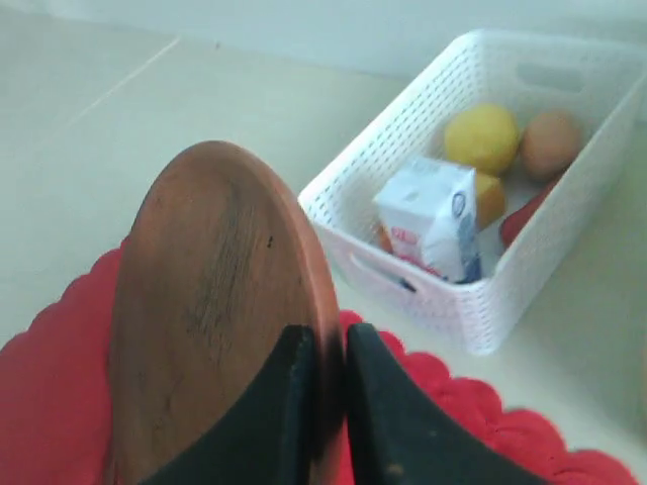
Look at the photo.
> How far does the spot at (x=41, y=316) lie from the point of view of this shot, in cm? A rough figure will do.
Approx. 50 centimeters.
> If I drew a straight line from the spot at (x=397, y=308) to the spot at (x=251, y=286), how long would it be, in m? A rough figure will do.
Approx. 0.22 meters.
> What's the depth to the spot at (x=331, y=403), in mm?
Approx. 105 millimeters.
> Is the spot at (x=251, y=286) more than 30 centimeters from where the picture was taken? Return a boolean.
False
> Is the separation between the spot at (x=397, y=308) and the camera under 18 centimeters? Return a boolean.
False
